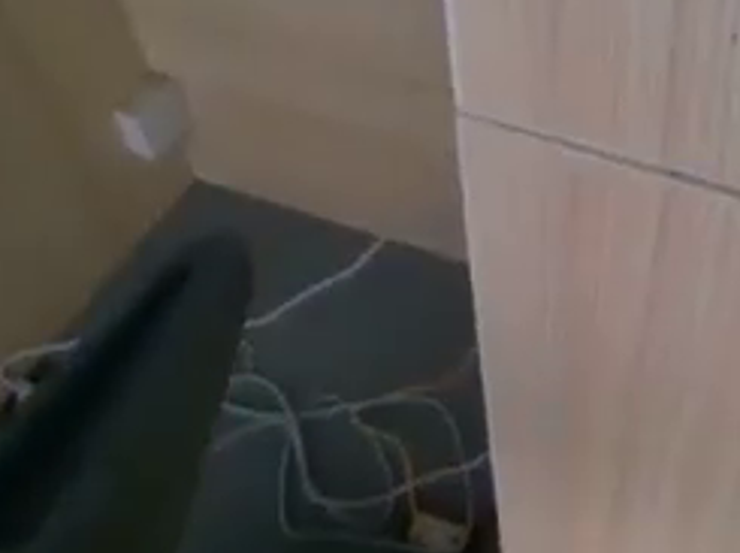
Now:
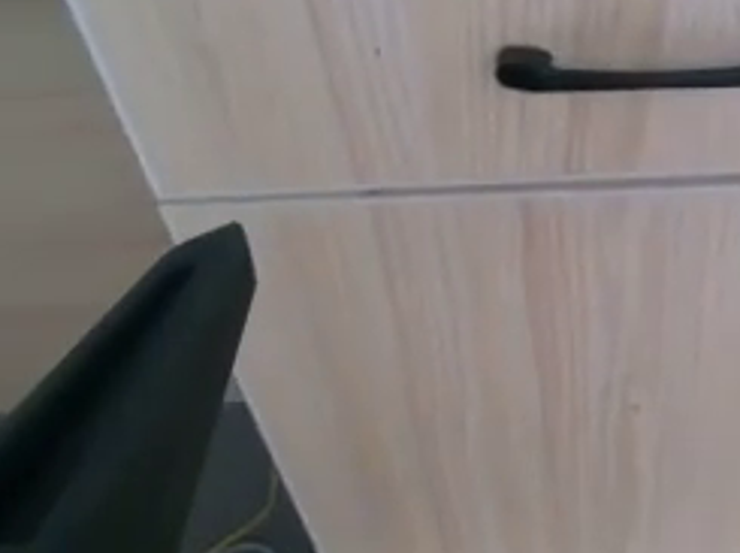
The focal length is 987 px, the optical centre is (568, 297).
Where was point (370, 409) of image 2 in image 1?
[589, 363]
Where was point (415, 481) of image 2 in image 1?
[606, 440]
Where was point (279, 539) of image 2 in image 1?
[459, 410]
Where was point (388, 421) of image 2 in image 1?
[602, 380]
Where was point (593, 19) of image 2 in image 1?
out of view
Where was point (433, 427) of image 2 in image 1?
[644, 402]
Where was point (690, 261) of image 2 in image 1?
out of view
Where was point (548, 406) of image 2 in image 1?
out of view
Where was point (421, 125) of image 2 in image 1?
out of view
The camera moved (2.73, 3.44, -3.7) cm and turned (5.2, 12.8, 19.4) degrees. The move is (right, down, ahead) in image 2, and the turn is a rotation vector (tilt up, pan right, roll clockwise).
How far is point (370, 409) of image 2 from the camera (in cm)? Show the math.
Same point in image 1: (589, 363)
Lens distortion: small
With the camera's turn undone = (589, 363) rotated by (-5.2, -12.8, -19.4) degrees = (406, 481)
Disparity in y = 481 - 409 = 72 px
Pixels from centre = 481 - 297 = 184 px
Depth = (focal length · move down - pixels from centre · move ahead) / disparity = (987 · 3.44 - 184 · (-3.7)) / 72 = (3395.28 - (-680.8)) / 72 = 4076.08 / 72 = 56.6 cm
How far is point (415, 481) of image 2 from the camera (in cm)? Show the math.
Same point in image 1: (606, 440)
Lens distortion: small
With the camera's turn undone = (606, 440) rotated by (-5.2, -12.8, -19.4) degrees = (449, 550)
Disparity in y = 550 - 481 = 69 px
Pixels from centre = 550 - 297 = 253 px
Depth = (focal length · move down - pixels from centre · move ahead) / disparity = (987 · 3.44 - 253 · (-3.7)) / 69 = (3395.28 - (-936.1)) / 69 = 4331.38 / 69 = 62.8 cm
